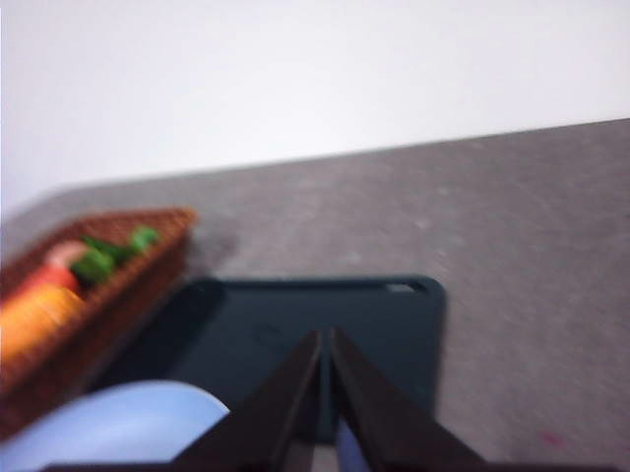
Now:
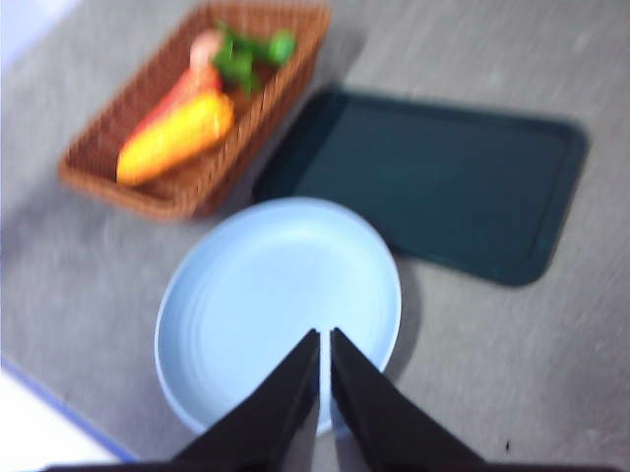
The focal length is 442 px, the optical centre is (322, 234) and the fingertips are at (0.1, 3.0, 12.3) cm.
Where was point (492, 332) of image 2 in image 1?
out of view
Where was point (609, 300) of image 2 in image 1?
[508, 446]
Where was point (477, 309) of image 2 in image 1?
out of view
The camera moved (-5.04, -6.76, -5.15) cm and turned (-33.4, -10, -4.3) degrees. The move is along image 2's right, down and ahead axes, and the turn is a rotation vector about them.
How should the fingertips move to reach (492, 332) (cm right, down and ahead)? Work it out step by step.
In image 1: out of view, so can't triangulate
Depth ≈ 30.7 cm
Right of the camera = (x - centre x) × depth / focal length = (492 - 322) × 30.7 / 442 = 11.8 cm
Down from the camera = (y - centre y) × depth / focal length = (332 - 234) × 30.7 / 442 = 6.8 cm
Offset = (right, down, depth) - fingertips = (11.8, 6.8, 30.7) - (0.1, 3.0, 12.3) = (11.7, 3.8, 18.4) cm
Is that point where the fingertips would close? no
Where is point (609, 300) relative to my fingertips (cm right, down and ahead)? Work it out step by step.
In image 1: (508, 446)
Lens distortion: small
Corrected for the turn = (508, 446) rotated by (33.4, 10, 4.3) degrees = (575, 195)
Disparity in y = 195 - 300 = -105 px
Pixels from centre = 195 - 234 = -39 px
Depth = (focal length × move down - pixels from centre × move ahead) / disparity = (442 × (-6.76) - (-39) × (-5.15)) / (-105) = (-2987.92 - 200.85) / (-105) = -3188.77 / (-105) = 30.4 cm
Right of the camera = (x - centre x) × depth / focal length = (609 - 322) × 30.4 / 442 = 19.7 cm
Down from the camera = (y - centre y) × depth / focal length = (300 - 234) × 30.4 / 442 = 4.5 cm
Offset = (right, down, depth) - fingertips = (19.7, 4.5, 30.4) - (0.1, 3.0, 12.3) = (19.6, 1.5, 18.1) cm
Is that point where the fingertips would close? no
